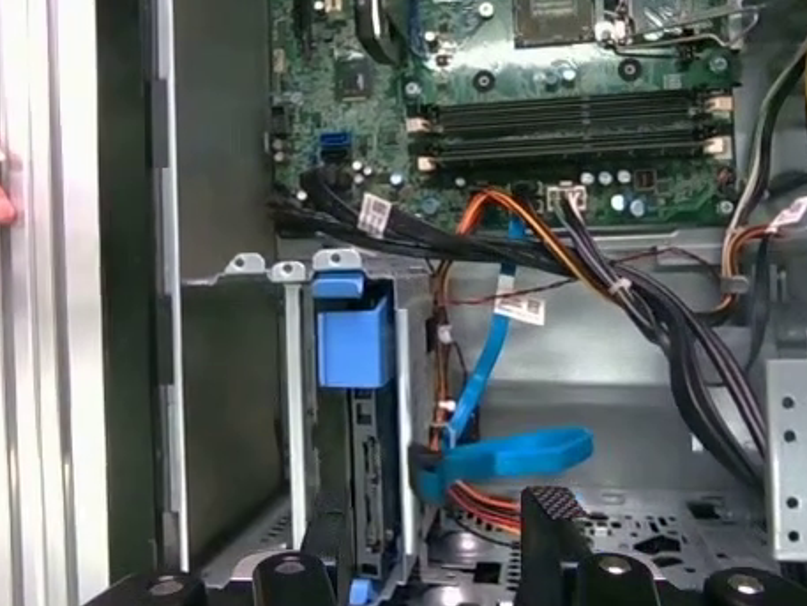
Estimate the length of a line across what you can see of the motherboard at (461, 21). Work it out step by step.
Real span ~ 24.9 cm
Edges: (272, 21), (746, 21)
Span in the image = 746 - 272 = 474 px
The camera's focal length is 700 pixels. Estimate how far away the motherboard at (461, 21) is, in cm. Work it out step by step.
Distance = focal length * real span / span in the image = 700 * 24.9 / 474 = 36.8 cm
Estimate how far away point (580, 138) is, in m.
0.359
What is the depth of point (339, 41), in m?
0.394
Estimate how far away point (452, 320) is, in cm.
33.3
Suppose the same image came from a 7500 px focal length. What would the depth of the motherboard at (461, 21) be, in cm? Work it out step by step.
Distance = focal length * real span / span in the image = 7500 * 24.9 / 474 = 394.0 cm
